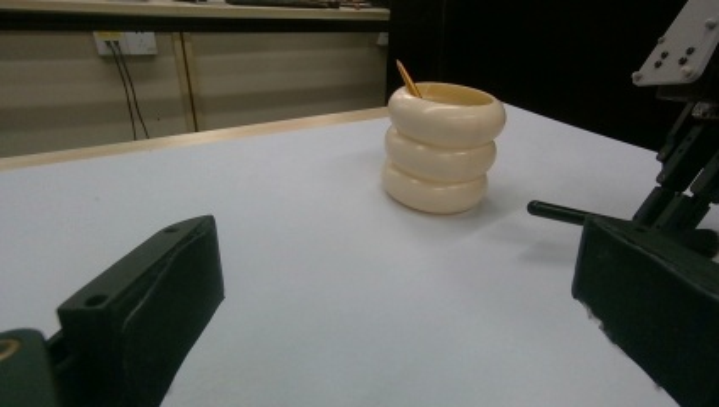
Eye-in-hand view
The ringed cup near (440, 148) is how far from the camera? No need to be exact.
roughly 305 millimetres
From where this photo was taken, how far away is the point at (524, 377)? No need to be exact.
roughly 197 millimetres
Next, the distance between the ringed cup near (440, 148) and the point at (95, 189). No need to be exact.
roughly 308 millimetres
How far does the camera sit from the point at (518, 301)? No need to be exact.
roughly 247 millimetres
For the log: distance between the point at (56, 228) and the point at (518, 301)? No need to be exact.
roughly 344 millimetres
Camera distance of the point at (95, 189)? No need to be exact.
roughly 331 millimetres
I'm trying to tell which is farther from the camera, the point at (333, 341) or the point at (207, 144).
the point at (207, 144)
Distance of the point at (524, 377) relative to the point at (39, 192)? No need to be exact.
roughly 403 millimetres
